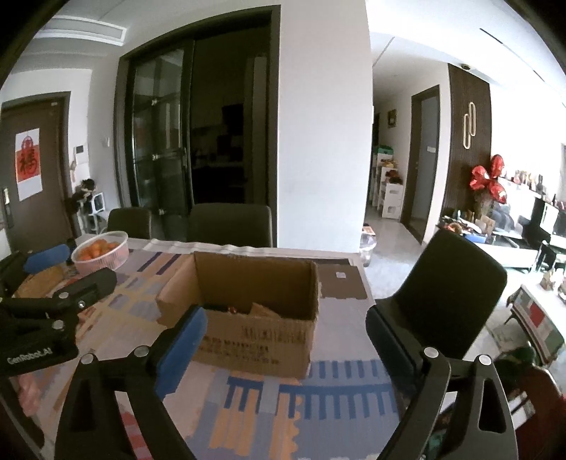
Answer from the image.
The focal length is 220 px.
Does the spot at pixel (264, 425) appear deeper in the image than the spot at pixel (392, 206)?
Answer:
No
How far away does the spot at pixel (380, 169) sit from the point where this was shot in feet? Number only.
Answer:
11.7
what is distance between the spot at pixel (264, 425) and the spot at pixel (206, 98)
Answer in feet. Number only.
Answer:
6.3
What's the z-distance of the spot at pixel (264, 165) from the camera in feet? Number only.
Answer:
5.0
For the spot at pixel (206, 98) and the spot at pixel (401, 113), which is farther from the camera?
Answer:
spot at pixel (401, 113)
